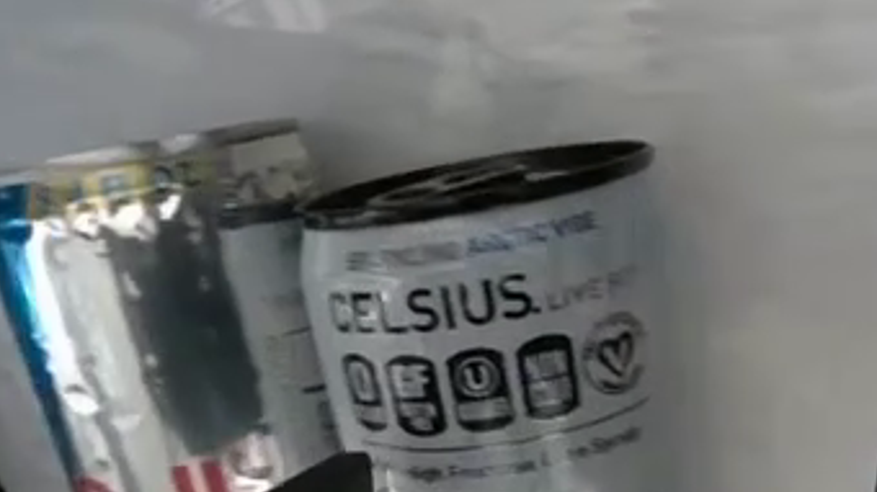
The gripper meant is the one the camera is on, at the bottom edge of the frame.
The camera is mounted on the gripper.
sideways offset of the blue Red Bull can at <132, 387> from fingertips (millimetres; count right as positive)	-70
jaw tips to the blue Red Bull can at <132, 387> forward along the approach axis (millimetres)	15
